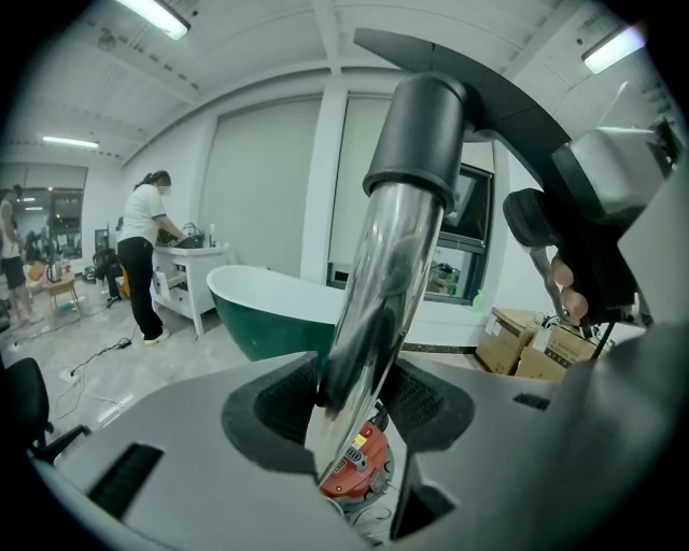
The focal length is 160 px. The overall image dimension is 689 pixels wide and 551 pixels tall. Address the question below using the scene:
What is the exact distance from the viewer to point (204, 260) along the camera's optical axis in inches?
45.77

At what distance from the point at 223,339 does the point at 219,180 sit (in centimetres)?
180.4

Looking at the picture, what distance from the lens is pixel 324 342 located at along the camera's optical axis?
0.812 m

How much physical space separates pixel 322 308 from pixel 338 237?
672 millimetres

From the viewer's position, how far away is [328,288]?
4.379 feet

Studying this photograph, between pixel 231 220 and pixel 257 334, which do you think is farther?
pixel 231 220

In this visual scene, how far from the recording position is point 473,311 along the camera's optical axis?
1.376 metres

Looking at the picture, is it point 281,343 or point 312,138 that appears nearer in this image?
point 281,343

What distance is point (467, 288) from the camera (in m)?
1.550

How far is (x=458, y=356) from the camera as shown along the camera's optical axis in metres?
1.323

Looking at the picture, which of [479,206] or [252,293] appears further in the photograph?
[479,206]

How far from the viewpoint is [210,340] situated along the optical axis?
3.691ft

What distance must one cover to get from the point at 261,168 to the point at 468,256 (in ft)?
7.890

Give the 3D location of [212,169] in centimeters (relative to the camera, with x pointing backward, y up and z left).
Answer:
(-149.3, 130.3, 169.1)

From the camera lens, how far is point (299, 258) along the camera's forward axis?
1570mm

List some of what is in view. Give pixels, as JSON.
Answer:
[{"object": "black collar", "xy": [424, 130]}, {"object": "chrome vacuum wand", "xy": [377, 291]}]

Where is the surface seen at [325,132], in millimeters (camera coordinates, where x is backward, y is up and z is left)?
(-1185, 1254, 189)

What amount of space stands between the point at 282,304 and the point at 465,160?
221.3cm
